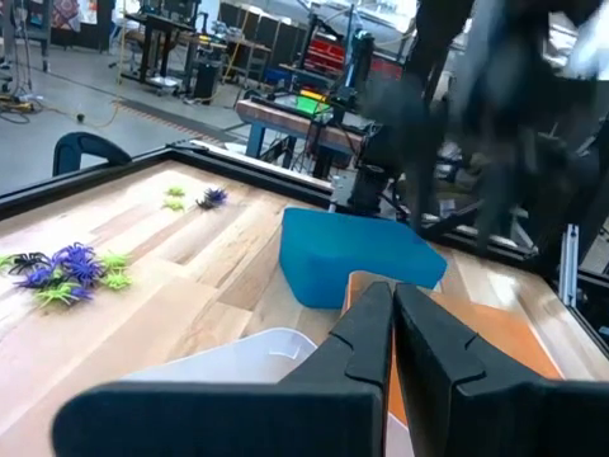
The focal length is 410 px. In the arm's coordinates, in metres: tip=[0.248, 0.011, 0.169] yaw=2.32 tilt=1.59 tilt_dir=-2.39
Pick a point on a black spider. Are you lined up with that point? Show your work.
Black spider: pixel (29, 260)
Where the gripper would land if it went straight down: below the picture
Error right in the picture: about -0.273 m
Error up in the picture: about 0.243 m
Picture right, in the arm's axes = (cos(yaw), sin(yaw)) = (cos(2.32), sin(2.32)) = (-0.681, 0.732)
Picture up, in the arm's axes = (-sin(yaw), cos(yaw)) = (-0.732, -0.681)
Move = error right * picture right + error up * picture up = -0.273 * (-0.681, 0.732) + 0.243 * (-0.732, -0.681) = (0.008, -0.365) m
Target = tip + move = (0.248, 0.011) + (0.008, -0.365) = (0.256, -0.354) m
Length of the move = sqrt(0.008^2 + (-0.365)^2) = 0.365 m
Lined up (within 0.02 m)? 0.365 >= 0.02, so no
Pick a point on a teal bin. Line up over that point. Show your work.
Teal bin: pixel (322, 253)
Where the gripper would land if it went straight down: below the picture
Error right in the picture: about -0.017 m
Error up in the picture: about 0.299 m
Picture right, in the arm's axes = (cos(yaw), sin(yaw)) = (cos(2.32), sin(2.32)) = (-0.681, 0.732)
Picture up, in the arm's axes = (-sin(yaw), cos(yaw)) = (-0.732, -0.681)
Move = error right * picture right + error up * picture up = -0.017 * (-0.681, 0.732) + 0.299 * (-0.732, -0.681) = (-0.207, -0.216) m
Target = tip + move = (0.248, 0.011) + (-0.207, -0.216) = (0.041, -0.205) m
Length of the move = sqrt((-0.207)^2 + (-0.216)^2) = 0.299 m
Already lined up (within 0.02 m)? 0.299 >= 0.02, so no
